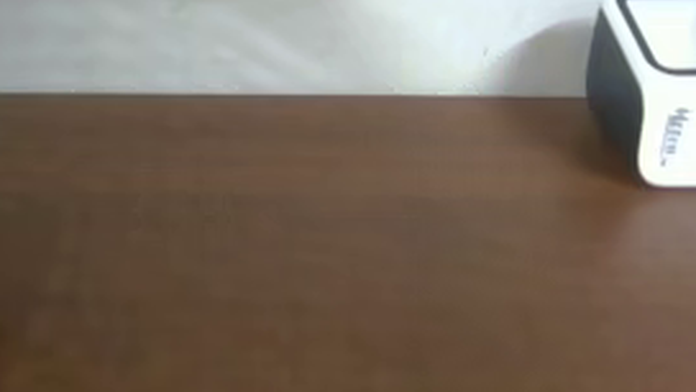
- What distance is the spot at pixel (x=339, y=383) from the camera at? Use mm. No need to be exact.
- 359 mm
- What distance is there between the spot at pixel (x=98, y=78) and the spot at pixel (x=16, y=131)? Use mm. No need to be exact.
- 87 mm
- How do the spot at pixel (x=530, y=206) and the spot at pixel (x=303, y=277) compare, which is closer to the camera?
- the spot at pixel (x=303, y=277)
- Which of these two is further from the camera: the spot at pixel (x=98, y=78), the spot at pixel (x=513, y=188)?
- the spot at pixel (x=98, y=78)
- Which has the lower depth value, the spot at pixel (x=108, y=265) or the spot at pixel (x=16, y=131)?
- the spot at pixel (x=108, y=265)
